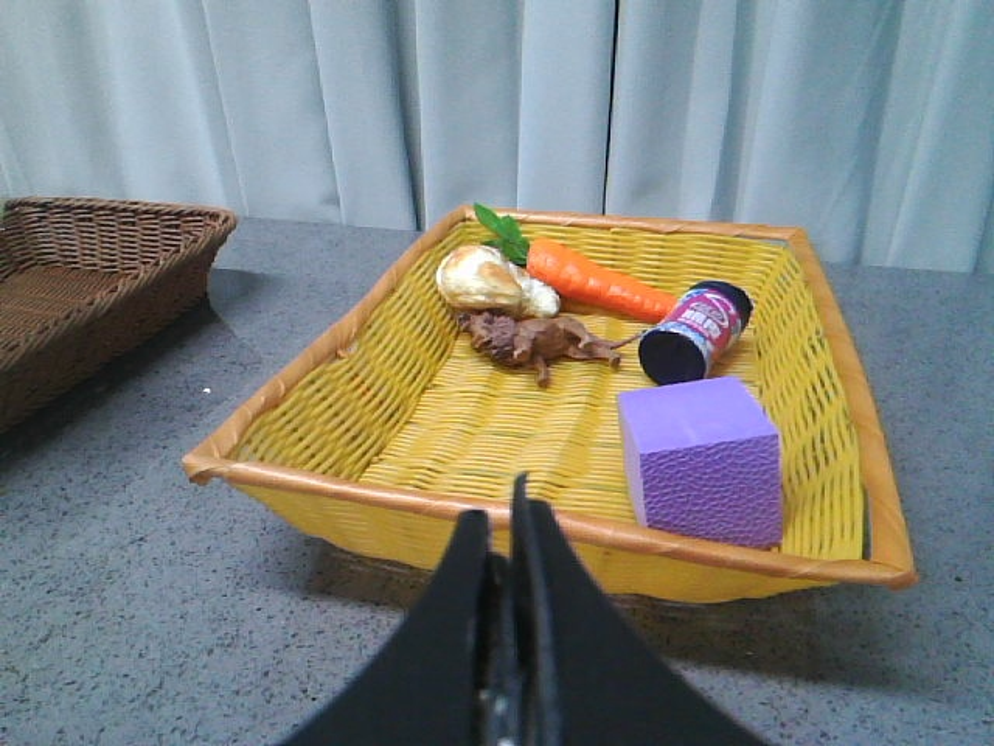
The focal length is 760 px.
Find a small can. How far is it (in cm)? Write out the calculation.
Pixel: (681, 348)
Opposite edges: (651, 378), (740, 289)
Apparent size = sqrt((740 - 651)^2 + (378 - 289)^2) = 126 px
Physical size: about 8.7 cm
Distance from the camera = focal length * physical size / apparent size = 760 * 8.7 / 126 = 52.5 cm
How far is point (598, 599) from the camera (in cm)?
8.5
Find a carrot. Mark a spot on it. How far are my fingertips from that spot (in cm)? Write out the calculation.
Where the fingertips would meet: pixel (511, 565), depth: about 11.7 cm
Carrot: pixel (578, 278), depth: about 58.5 cm
Forward = object depth - fingertip depth = 58.5 - 11.7 = 46.8 cm
Right of the fingertips: about 6.3 cm
Down from the fingertips: about -9.0 cm
Distance = sqrt(forward^2 + right^2 + down^2) = sqrt(46.8^2 + 6.3^2 + (-9.0)^2) = 48.1 cm
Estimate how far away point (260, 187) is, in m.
0.829
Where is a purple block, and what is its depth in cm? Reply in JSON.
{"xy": [702, 443], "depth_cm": 32.8}
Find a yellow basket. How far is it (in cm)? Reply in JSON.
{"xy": [392, 428], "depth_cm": 45.9}
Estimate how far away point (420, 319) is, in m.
0.533
